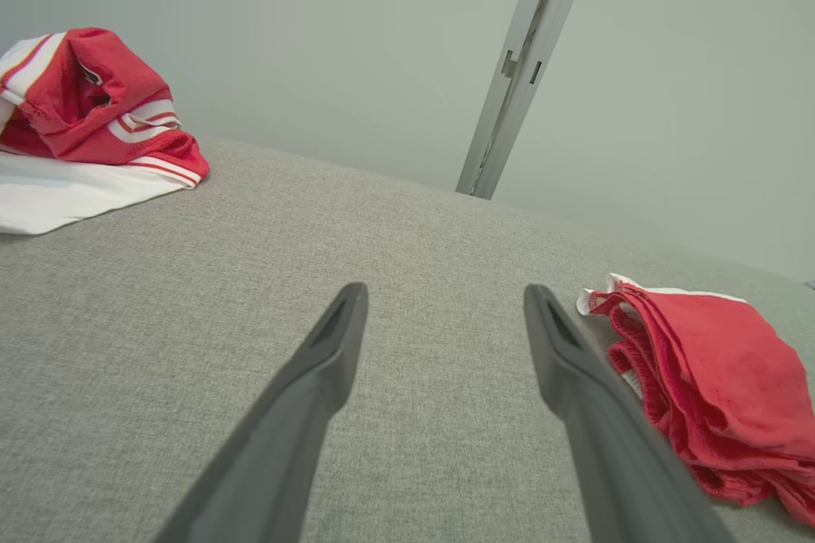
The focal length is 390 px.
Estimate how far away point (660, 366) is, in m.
0.215
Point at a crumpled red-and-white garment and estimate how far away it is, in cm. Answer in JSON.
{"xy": [75, 105], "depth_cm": 25.3}
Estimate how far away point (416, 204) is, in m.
0.380
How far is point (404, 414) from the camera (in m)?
0.195
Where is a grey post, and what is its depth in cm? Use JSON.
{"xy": [510, 96], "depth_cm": 67.1}
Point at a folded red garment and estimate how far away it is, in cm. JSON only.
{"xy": [729, 399], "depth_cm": 19.7}
